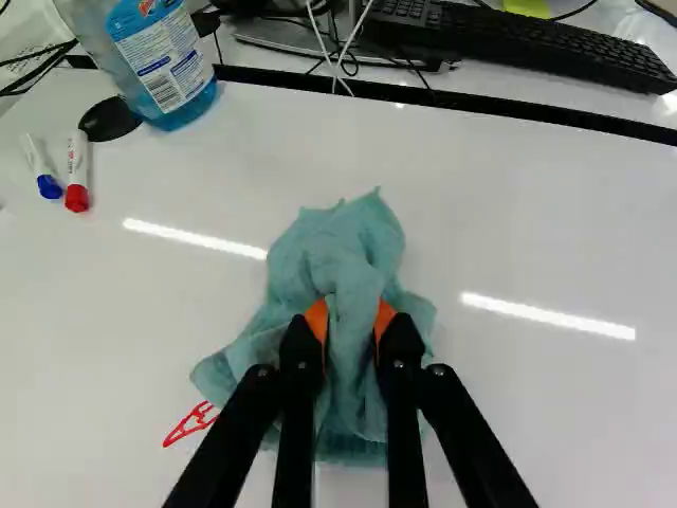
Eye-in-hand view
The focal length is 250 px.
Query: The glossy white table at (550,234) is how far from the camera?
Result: 240 millimeters
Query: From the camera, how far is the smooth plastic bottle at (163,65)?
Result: 255 millimeters
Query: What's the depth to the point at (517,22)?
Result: 343 millimeters
